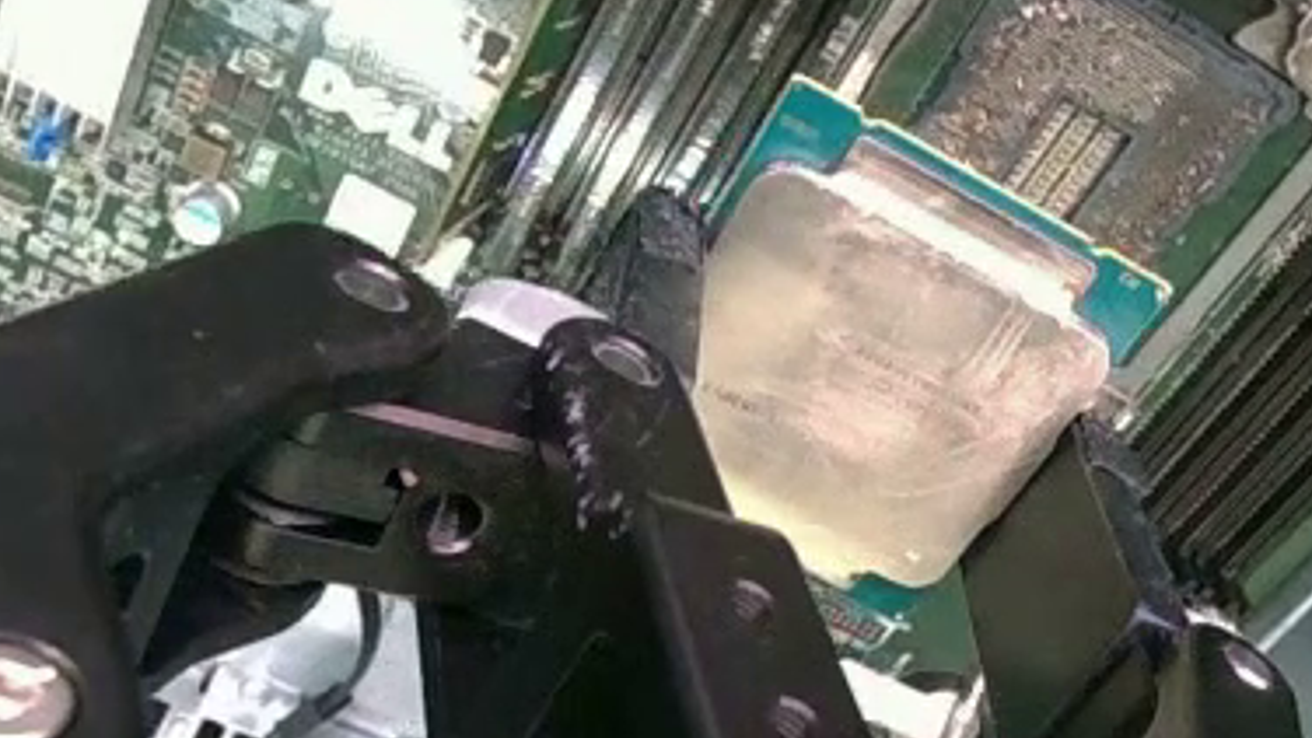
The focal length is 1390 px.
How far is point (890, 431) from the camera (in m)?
0.147
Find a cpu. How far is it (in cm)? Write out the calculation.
Position in the image: (890, 379)
Endpoints: (703, 262), (1044, 457)
Span in pixels = √((1044 − 703)² + (457 − 262)²) = 393 px
Actual span ≈ 4.2 cm
Depth = focal length × actual span / span in pixels = 1390 × 4.2 / 393 = 14.9 cm
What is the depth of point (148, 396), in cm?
8.2
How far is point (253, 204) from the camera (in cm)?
23.6
